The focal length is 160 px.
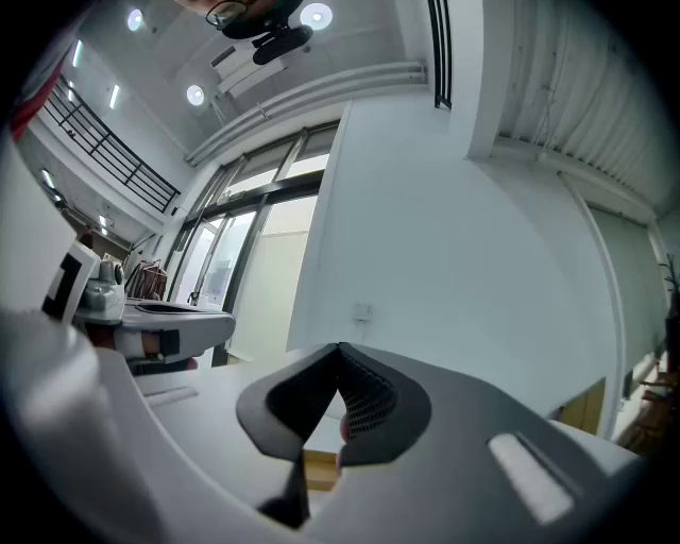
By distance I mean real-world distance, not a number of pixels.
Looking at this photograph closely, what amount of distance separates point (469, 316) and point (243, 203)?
8.156ft

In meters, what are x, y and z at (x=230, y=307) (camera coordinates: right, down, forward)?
(-1.035, 0.374, 1.310)

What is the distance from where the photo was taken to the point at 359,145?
1265 millimetres

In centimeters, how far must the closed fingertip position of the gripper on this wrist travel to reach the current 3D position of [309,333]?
71.0

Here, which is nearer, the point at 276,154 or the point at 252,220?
the point at 252,220

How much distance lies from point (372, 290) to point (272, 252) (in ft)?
3.63

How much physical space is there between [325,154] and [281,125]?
5.388 feet

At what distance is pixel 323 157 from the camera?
2.00 meters

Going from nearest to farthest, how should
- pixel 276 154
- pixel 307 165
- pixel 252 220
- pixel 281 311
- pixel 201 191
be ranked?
pixel 281 311, pixel 252 220, pixel 307 165, pixel 276 154, pixel 201 191

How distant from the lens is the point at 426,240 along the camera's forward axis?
0.75 meters

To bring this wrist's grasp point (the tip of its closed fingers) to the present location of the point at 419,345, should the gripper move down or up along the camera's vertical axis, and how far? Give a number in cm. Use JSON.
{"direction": "down", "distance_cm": 27.1}

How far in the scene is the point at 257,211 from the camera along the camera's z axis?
5.451 ft

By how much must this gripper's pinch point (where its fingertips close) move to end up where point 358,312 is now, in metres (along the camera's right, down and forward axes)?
(0.087, 0.148, 0.591)

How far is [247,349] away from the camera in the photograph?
117.3cm

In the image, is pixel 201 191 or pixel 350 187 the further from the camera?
pixel 201 191

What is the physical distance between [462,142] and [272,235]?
197.7 cm

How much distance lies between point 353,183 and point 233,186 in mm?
2776

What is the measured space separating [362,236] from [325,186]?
552 millimetres

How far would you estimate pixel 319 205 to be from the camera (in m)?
1.05

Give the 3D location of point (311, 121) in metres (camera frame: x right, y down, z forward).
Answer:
(-0.554, -2.821, 2.441)

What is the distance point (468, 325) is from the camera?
0.55 m

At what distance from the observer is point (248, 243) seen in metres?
1.52

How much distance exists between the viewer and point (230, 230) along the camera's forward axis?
72.17 inches

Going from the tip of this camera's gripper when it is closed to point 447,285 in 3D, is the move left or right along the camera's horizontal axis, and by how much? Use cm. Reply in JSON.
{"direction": "right", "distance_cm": 49.2}

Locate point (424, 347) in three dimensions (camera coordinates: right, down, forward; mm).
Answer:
(345, 331, 578)

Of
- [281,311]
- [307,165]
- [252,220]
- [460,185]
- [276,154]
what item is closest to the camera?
[460,185]

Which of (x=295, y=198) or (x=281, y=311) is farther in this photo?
(x=295, y=198)
